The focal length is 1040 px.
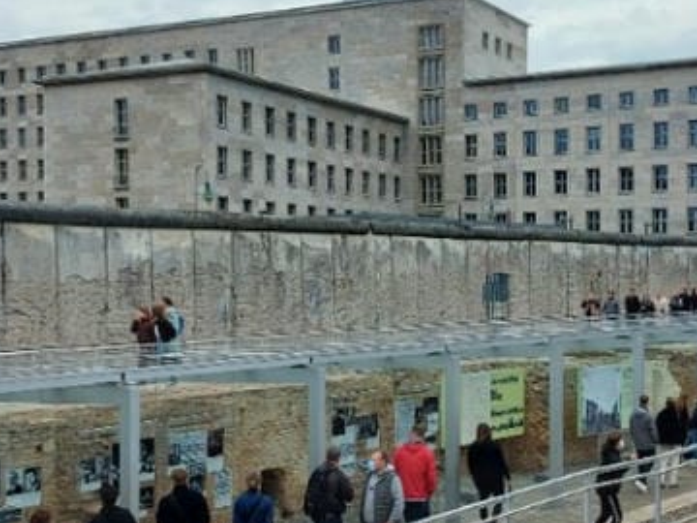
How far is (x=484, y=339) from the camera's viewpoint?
14.4 meters

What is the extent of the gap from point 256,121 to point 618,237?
34.2 metres

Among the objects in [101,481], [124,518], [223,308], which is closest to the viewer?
[124,518]

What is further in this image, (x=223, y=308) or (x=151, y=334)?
(x=223, y=308)

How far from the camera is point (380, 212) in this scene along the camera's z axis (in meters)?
74.8

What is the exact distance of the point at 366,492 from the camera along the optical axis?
11537mm

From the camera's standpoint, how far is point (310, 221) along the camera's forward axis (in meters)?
21.5

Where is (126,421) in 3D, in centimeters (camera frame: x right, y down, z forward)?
(-218, 158, 1058)

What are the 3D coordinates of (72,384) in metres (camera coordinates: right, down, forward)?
(-2.63, 1.17, 10.28)

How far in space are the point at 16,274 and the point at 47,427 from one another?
518 centimetres

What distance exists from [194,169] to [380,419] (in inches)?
1738

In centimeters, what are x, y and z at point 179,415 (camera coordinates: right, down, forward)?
(-207, 189, 1310)

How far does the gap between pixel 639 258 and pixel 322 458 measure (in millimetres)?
22885

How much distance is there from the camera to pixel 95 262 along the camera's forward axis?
17.5 m

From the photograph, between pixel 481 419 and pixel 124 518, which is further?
pixel 481 419

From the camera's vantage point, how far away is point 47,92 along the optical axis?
62.9 meters

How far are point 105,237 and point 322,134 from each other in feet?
171

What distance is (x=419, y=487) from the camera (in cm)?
1205

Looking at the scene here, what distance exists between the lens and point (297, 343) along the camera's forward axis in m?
14.4

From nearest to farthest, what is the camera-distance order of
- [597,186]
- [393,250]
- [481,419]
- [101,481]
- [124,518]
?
[124,518] < [101,481] < [481,419] < [393,250] < [597,186]

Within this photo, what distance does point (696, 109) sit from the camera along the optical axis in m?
68.6

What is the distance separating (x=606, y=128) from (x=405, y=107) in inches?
592
